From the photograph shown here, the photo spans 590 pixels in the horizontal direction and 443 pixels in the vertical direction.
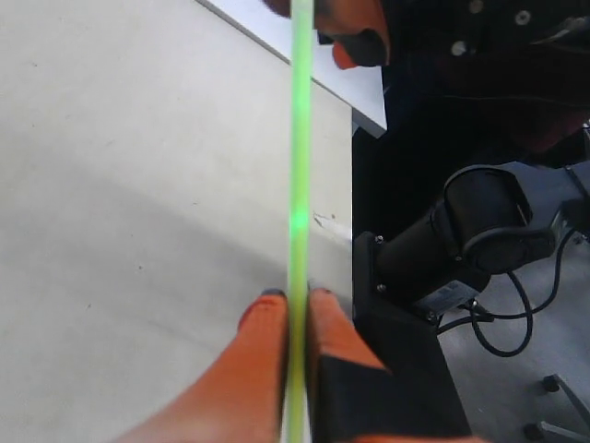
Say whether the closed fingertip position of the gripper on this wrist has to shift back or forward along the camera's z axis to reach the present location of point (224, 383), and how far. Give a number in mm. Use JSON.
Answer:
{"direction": "back", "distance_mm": 46}

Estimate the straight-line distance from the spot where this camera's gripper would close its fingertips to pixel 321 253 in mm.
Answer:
317

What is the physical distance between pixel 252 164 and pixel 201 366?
25.2cm

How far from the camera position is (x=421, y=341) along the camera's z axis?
42.1cm

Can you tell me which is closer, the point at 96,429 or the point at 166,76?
the point at 96,429

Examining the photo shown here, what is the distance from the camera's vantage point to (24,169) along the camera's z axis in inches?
14.48

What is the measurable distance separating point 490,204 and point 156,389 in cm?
28.9

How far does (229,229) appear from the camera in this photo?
445 millimetres

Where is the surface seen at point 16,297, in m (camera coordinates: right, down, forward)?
(-0.183, 0.064, 0.304)

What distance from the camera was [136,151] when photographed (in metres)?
0.445

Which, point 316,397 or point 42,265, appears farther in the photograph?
point 42,265

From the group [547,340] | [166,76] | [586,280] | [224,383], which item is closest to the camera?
[224,383]

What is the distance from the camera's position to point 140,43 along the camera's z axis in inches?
22.07

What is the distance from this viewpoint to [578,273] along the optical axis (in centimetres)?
216.1

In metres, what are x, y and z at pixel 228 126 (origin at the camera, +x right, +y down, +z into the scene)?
(-0.078, -0.090, 0.550)

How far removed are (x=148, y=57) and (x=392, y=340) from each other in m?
0.422

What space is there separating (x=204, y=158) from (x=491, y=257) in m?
0.298

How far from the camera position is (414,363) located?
412 mm

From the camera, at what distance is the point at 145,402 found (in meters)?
0.305

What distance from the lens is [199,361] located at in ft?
1.127

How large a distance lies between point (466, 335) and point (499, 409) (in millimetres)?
216

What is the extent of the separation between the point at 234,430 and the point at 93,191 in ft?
1.214

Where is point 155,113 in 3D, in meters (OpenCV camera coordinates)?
(-0.150, -0.096, 0.496)

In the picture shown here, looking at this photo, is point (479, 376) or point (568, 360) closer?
point (479, 376)

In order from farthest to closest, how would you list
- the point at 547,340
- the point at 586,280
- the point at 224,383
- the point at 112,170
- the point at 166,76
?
the point at 586,280
the point at 547,340
the point at 166,76
the point at 112,170
the point at 224,383

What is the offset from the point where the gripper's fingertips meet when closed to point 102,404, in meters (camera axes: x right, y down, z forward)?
(-0.122, 0.097, 0.172)

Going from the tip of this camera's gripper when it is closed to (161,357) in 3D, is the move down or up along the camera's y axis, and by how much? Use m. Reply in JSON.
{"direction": "down", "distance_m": 0.081}
